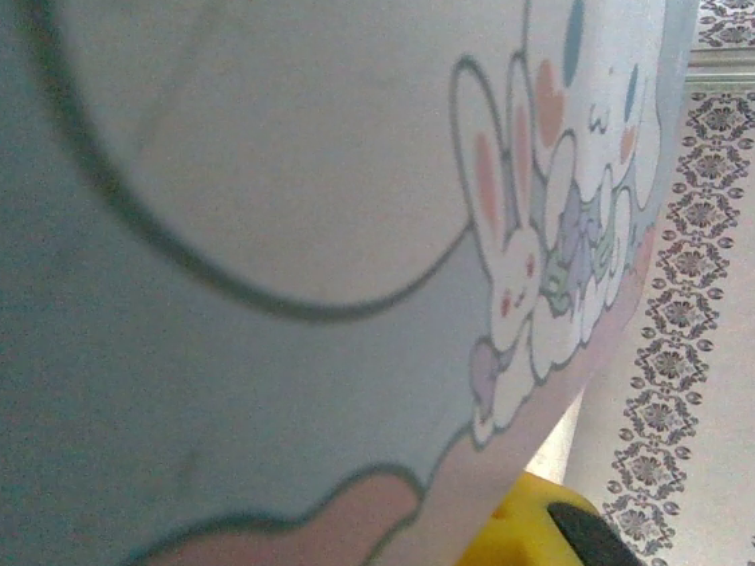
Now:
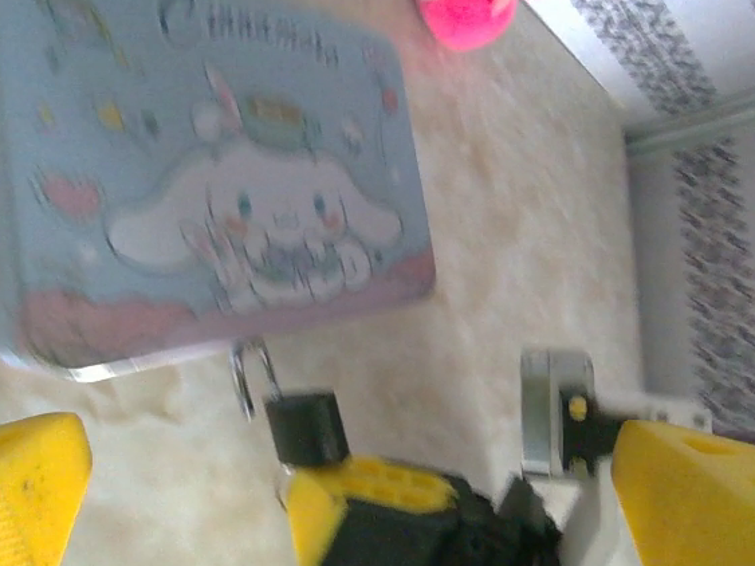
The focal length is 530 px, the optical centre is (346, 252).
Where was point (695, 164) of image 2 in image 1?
[711, 111]
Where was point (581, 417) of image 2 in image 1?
moved
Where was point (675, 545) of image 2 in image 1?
on the gripper
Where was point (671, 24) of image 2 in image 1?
out of view
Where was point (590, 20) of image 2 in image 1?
out of view
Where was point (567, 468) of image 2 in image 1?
out of view
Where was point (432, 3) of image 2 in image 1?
out of view
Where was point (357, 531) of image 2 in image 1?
out of view
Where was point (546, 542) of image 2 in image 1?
out of view
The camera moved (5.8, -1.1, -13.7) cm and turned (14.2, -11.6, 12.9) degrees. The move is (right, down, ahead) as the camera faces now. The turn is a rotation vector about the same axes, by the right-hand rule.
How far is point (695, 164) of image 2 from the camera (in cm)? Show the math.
In image 1: (711, 111)
Lens distortion: small
Corrected for the turn = (711, 111) rotated by (-14.2, 11.6, -12.9) degrees = (834, 134)
Parallax in x = 834 − 695 = 139 px
Pixels from centre = 834 − 346 = 488 px
Depth = (focal length × move right − pixels from centre × move ahead) / parallax = (530 × 5.8 − 488 × (-13.7)) / 139 = (3074 − (-6685.6)) / 139 = 9759.6 / 139 = 70.2 cm
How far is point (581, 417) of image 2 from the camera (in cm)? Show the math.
In image 1: it moved, so can't triangulate
Estimated depth ≈ 16.2 cm
